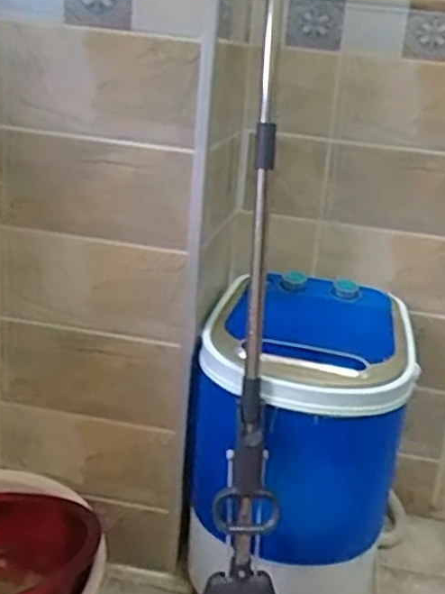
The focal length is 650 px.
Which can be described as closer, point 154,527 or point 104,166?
point 104,166

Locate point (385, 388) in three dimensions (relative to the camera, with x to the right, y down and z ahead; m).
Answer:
(0.227, 0.127, 0.902)

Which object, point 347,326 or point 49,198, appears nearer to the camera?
point 49,198

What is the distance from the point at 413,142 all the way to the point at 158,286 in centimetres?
50.0

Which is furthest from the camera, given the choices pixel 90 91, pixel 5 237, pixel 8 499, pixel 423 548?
pixel 423 548

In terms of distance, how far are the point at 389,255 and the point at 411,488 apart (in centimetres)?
49.3

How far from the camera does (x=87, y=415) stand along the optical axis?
1.061m

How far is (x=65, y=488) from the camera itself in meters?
1.127

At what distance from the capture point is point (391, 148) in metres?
1.088

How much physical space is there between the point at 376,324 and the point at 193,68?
0.509m

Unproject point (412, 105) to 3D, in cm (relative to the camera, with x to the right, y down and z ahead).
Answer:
(32.3, -32.6, 106.5)

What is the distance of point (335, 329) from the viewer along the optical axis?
1.065m

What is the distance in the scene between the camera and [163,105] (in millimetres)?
887

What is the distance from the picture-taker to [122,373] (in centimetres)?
103.4

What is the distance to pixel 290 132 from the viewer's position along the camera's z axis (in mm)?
1125

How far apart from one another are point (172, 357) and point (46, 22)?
1.727 feet

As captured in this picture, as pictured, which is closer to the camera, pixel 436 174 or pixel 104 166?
pixel 104 166

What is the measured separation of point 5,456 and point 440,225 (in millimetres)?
836

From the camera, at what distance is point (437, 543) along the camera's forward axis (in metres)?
1.287

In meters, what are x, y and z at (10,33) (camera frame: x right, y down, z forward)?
(-0.312, -0.387, 0.949)

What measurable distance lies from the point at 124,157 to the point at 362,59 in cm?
44.6

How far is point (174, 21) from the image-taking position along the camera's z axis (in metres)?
0.853

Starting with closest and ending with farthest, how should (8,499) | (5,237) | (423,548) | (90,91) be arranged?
(90,91) → (5,237) → (8,499) → (423,548)
